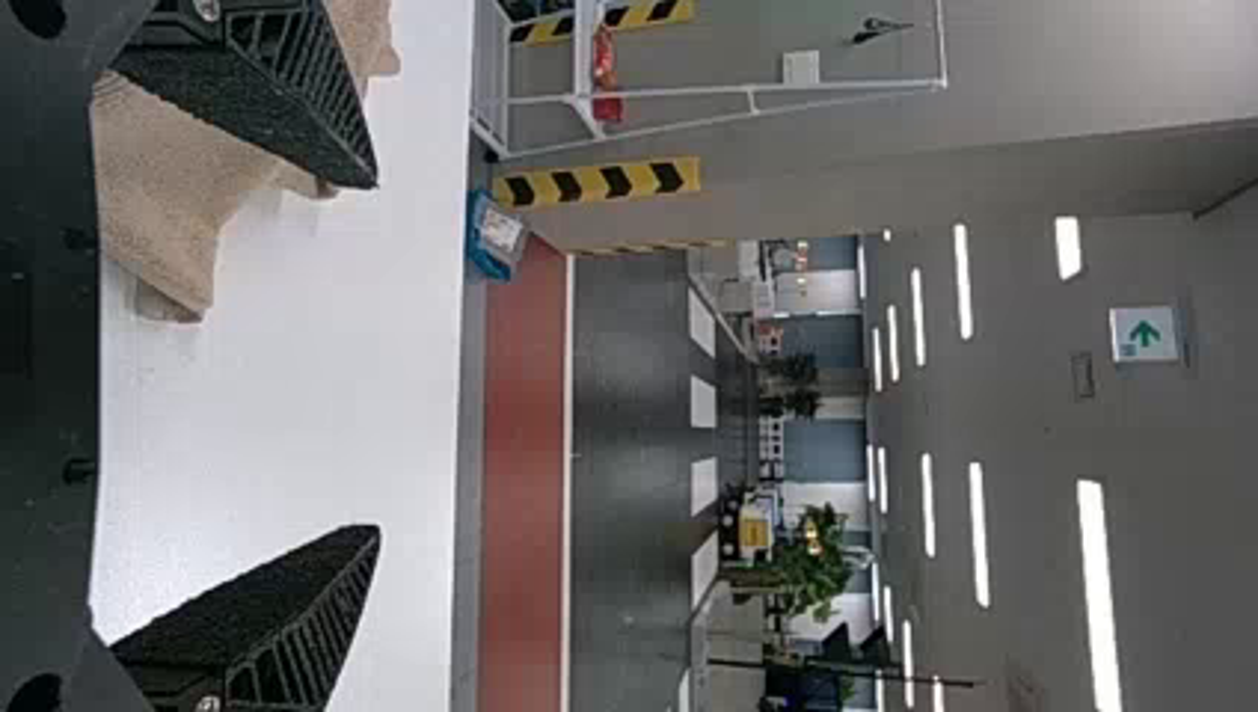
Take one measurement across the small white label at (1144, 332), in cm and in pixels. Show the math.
Physical size ~ 21.4 cm
Opposite edges: (1143, 310), (1146, 360)
Size in pixels = sqrt((1146 - 1143)**2 + (360 - 310)**2) = 50 px
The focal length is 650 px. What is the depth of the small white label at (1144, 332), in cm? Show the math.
Depth = focal length * physical size / size in pixels = 650 * 21.4 / 50 = 278.2 cm
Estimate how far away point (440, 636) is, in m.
0.584
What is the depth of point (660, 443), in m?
5.316
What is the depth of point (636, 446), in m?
4.576
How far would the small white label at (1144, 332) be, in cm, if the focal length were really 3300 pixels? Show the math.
Depth = focal length * physical size / size in pixels = 3300 * 21.4 / 50 = 1412.4 cm
